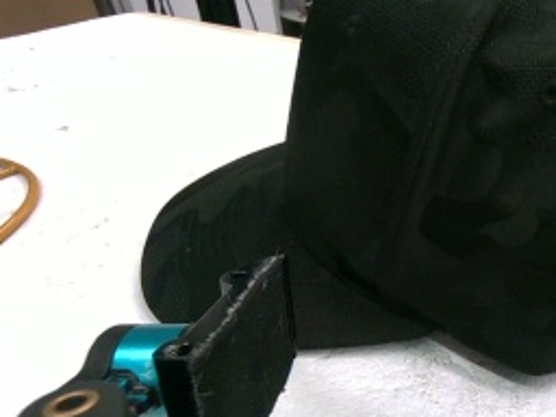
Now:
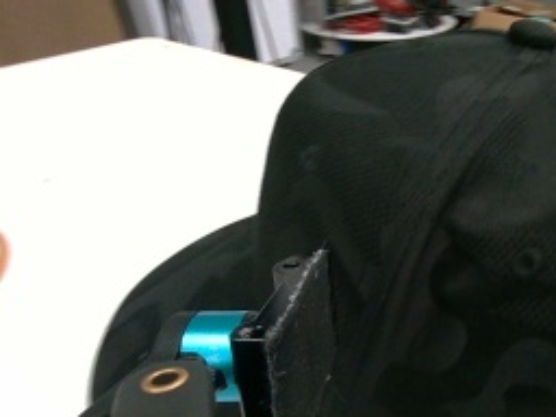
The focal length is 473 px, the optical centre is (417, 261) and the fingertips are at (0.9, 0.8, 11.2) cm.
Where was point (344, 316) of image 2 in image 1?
[393, 156]
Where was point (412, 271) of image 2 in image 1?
[455, 102]
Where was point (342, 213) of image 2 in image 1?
[389, 65]
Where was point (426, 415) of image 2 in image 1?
[467, 242]
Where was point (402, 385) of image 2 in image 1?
[445, 213]
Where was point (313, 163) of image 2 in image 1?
[355, 30]
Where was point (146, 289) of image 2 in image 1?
[180, 202]
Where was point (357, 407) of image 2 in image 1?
[403, 242]
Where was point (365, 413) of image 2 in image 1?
[409, 249]
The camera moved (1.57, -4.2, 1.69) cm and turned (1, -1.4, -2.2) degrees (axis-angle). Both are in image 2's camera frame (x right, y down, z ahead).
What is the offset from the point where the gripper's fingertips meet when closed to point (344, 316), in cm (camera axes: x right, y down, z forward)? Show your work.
Same point in image 1: (393, 156)
Lens distortion: small
Corrected for the turn = (393, 156) rotated by (-1, 1.4, 2.2) degrees = (409, 164)
Parallax in y = 164 - 316 = -152 px
Pixels from centre = 164 - 261 = -97 px
Depth = (focal length * move down - pixels from centre * move ahead) / parallax = (473 * (-4.2) - (-97) * 1.69) / (-152) = (-1986.6 - (-163.93)) / (-152) = -1822.67 / (-152) = 12.0 cm
Right of the camera = (x - centre x) * depth / focal length = (344 - 417) * 12.0 / 473 = -1.9 cm
Down from the camera = (y - centre y) * depth / focal length = (316 - 261) * 12.0 / 473 = 1.4 cm
From the fingertips = (right, down, depth) - fingertips = (-1.9, 1.4, 12.0) - (0.9, 0.8, 11.2) = (-2.8, 0.6, 0.8) cm
If I closed now, would that point be between the fingertips? maybe
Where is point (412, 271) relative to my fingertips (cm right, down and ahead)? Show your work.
Same point in image 1: (455, 102)
Lens distortion: small
Corrected for the turn = (455, 102) rotated by (-1, 1.4, 2.2) degrees = (472, 113)
Parallax in y = 113 - 271 = -158 px
Pixels from centre = 113 - 261 = -148 px
Depth = (focal length * move down - pixels from centre * move ahead) / parallax = (473 * (-4.2) - (-148) * 1.69) / (-158) = (-1986.6 - (-250.12)) / (-158) = -1736.48 / (-158) = 11.0 cm
Right of the camera = (x - centre x) * depth / focal length = (412 - 417) * 11.0 / 473 = -0.1 cm
Down from the camera = (y - centre y) * depth / focal length = (271 - 261) * 11.0 / 473 = 0.2 cm
From the fingertips = (right, down, depth) - fingertips = (-0.1, 0.2, 11.0) - (0.9, 0.8, 11.2) = (-1.0, -0.6, -0.2) cm
If I closed now, would that point be between the fingertips? yes
